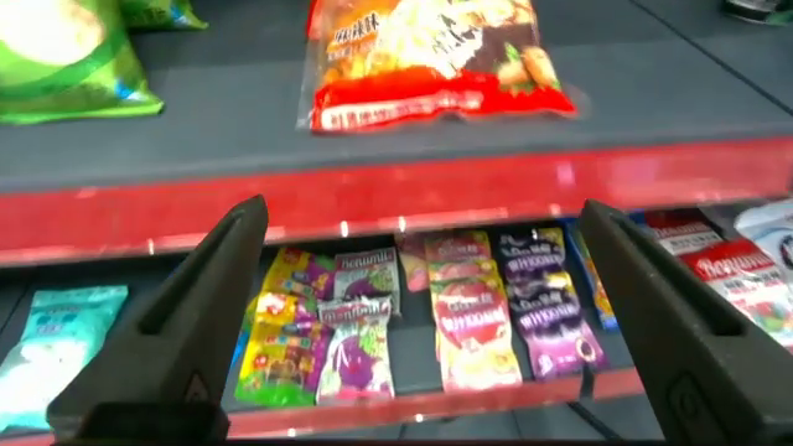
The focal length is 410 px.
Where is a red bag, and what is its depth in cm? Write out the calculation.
Position in the image: (433, 61)
Edges: (305, 66), (554, 66)
Size in the image = 554 − 305 = 249 px
Actual size ≈ 16.7 cm
Distance from the camera = focal length × actual size ÷ size in the image = 410 × 16.7 ÷ 249 = 27.5 cm
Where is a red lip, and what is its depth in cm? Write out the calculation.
Position in the image: (408, 186)
Edges: (393, 165), (398, 228)
Size in the image = √((398 − 393)² + (228 − 165)²) = 63 px
Actual size ≈ 3.9 cm
Distance from the camera = focal length × actual size ÷ size in the image = 410 × 3.9 ÷ 63 = 25.4 cm
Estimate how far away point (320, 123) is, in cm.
26.7
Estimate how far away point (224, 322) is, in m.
0.096
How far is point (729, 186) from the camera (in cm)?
26.7
